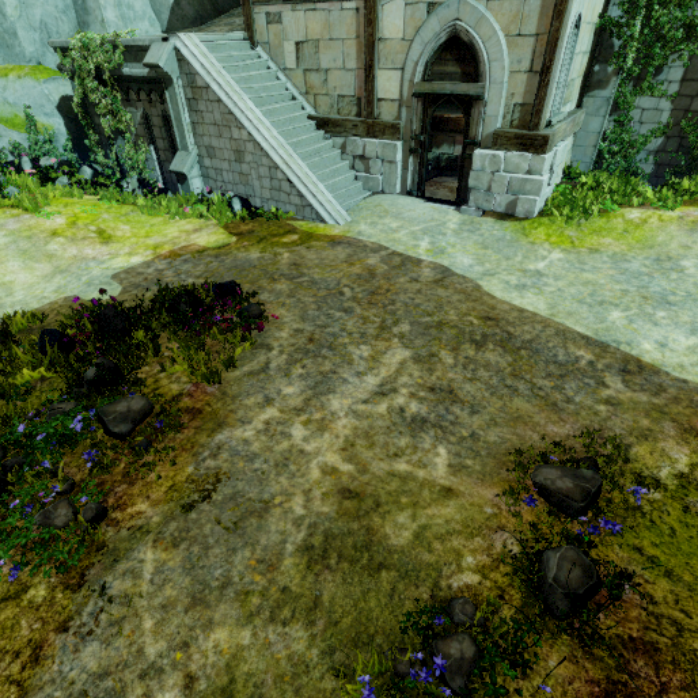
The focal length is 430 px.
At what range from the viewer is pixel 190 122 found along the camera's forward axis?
12.2 meters

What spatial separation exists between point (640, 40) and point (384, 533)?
14.2 meters

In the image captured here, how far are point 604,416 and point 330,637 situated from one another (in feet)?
14.2

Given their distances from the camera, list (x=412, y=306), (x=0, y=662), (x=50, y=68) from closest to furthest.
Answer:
(x=0, y=662) → (x=412, y=306) → (x=50, y=68)

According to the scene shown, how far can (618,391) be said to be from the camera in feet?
19.5

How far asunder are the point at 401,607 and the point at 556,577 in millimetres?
1299

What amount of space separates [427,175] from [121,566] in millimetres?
12594

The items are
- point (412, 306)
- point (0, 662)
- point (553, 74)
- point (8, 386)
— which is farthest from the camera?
point (553, 74)

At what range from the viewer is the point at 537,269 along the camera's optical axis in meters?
8.84

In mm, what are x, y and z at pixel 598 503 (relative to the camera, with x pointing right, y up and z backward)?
(2498, -1557, -4274)

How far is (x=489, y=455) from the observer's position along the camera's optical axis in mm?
5044

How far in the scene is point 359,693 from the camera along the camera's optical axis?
303 centimetres

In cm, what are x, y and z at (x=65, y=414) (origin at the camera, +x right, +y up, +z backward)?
(-354, -84, -535)

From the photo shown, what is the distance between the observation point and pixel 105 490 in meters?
4.57

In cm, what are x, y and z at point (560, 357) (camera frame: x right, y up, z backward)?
(315, -16, -652)

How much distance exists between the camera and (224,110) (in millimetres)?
11348

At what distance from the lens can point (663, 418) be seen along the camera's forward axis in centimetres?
543

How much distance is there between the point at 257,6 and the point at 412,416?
1268 cm

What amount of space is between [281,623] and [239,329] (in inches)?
185

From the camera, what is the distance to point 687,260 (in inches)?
354

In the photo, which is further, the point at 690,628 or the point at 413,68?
the point at 413,68

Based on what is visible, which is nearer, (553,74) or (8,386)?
(8,386)

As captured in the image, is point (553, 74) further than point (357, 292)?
Yes
